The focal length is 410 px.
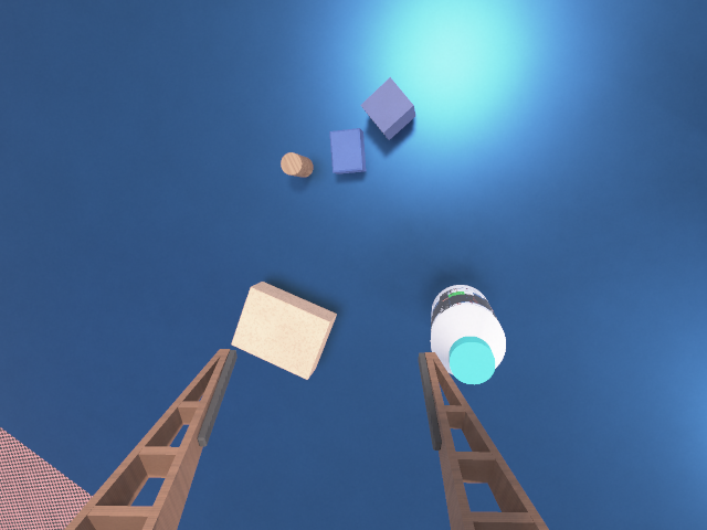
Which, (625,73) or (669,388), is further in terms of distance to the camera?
(669,388)

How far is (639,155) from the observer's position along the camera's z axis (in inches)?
14.04

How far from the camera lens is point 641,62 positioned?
34.6 cm

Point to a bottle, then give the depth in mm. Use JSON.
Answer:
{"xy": [466, 334], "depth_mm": 294}

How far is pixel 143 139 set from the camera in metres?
0.443

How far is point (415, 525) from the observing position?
449 mm

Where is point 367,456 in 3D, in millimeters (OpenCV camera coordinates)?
(15, 207, 448)

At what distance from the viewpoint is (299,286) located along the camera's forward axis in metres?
0.434

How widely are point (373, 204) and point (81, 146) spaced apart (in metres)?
0.334

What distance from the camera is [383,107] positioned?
34.9cm

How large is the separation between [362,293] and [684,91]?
12.84 inches

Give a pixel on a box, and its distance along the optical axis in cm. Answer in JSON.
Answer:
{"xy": [283, 329], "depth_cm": 41.1}

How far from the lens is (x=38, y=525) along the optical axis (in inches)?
61.29

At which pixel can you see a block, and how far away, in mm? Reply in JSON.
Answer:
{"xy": [347, 150], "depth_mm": 380}

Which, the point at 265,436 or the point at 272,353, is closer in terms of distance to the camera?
the point at 272,353

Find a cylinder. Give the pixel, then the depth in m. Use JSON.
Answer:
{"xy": [296, 165], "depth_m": 0.378}

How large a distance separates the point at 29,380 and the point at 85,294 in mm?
150

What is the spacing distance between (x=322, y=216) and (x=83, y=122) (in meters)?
0.288

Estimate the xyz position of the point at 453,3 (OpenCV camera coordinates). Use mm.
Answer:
(89, -232, 367)

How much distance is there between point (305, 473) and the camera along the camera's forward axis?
46.6 centimetres

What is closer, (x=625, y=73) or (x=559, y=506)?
(x=625, y=73)
